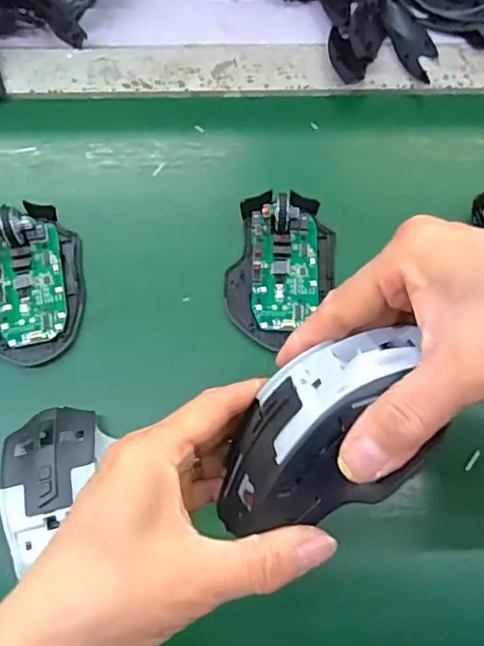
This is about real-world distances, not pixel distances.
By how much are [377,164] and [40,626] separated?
383mm

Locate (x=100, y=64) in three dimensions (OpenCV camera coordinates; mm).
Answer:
(-119, -218, 467)

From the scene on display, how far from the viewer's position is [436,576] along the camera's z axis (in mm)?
335

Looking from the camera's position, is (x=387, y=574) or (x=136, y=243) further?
(x=136, y=243)

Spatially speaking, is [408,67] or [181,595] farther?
[408,67]

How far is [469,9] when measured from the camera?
18.40 inches

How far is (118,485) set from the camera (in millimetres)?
201

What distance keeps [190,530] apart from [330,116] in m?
0.358

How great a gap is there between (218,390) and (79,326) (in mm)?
174

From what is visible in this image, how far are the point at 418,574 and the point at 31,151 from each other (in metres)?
0.409

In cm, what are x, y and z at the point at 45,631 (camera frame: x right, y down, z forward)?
(-6.4, 10.1, 18.3)

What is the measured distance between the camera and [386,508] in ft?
1.150

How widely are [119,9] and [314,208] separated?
26.8 cm

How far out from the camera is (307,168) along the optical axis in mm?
433

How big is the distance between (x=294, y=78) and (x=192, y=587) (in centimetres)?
40.2

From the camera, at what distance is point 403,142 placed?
0.445m

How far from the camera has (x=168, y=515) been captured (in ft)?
0.662

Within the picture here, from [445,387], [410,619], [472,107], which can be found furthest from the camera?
[472,107]

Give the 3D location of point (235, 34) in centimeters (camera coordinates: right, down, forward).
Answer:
(-0.6, -24.9, 47.6)

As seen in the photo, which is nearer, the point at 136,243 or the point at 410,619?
the point at 410,619

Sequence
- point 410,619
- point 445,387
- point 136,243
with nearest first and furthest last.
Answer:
point 445,387
point 410,619
point 136,243

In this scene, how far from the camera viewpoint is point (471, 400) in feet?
0.580

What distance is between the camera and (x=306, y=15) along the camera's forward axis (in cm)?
48.2
